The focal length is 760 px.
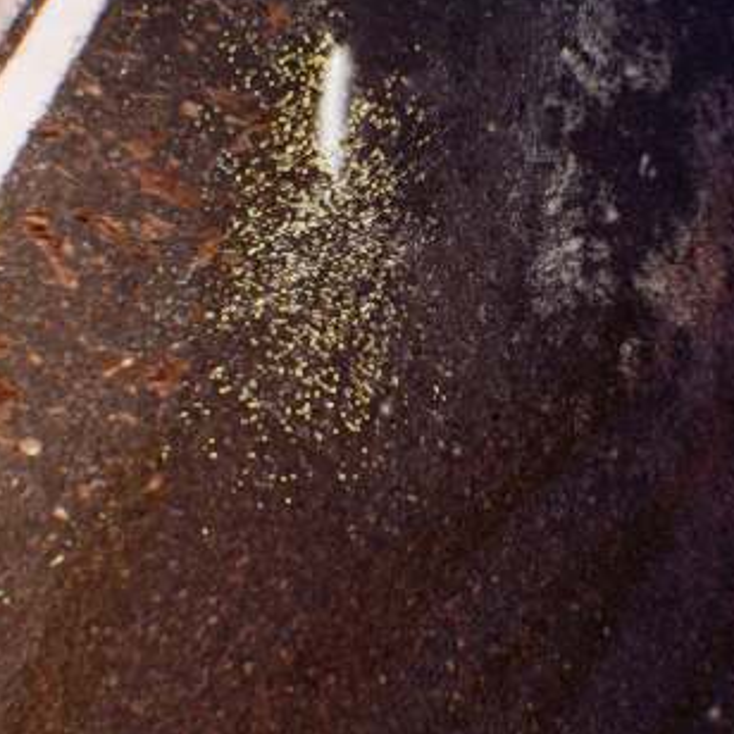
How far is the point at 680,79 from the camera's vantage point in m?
3.31

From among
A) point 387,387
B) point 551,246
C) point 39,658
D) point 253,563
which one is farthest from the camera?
point 551,246

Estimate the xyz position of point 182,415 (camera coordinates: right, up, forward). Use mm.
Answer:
(-515, -119, 2368)

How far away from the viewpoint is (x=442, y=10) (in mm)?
2959

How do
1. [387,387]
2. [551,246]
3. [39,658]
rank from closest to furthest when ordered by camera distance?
[39,658] → [387,387] → [551,246]

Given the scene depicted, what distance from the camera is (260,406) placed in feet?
8.00

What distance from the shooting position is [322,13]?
9.13ft

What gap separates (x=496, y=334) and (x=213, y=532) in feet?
3.69

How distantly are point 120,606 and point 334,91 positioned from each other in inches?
69.4

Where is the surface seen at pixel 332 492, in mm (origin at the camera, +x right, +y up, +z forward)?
(-86, -359, 2452)

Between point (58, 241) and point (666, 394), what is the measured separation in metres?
2.19

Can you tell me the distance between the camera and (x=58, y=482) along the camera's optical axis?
2246 millimetres

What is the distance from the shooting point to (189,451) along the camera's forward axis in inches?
92.8

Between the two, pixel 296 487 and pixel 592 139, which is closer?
pixel 296 487

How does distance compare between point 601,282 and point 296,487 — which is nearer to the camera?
point 296,487

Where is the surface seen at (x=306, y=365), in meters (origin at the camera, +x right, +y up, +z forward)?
(-0.18, 0.02, 2.50)

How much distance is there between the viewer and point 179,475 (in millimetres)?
2337

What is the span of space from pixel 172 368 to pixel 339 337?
51 cm

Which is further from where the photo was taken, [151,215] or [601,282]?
[601,282]

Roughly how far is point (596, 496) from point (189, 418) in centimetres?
140

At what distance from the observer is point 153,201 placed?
8.08ft

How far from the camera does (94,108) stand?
8.08 feet

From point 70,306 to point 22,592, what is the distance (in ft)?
2.45
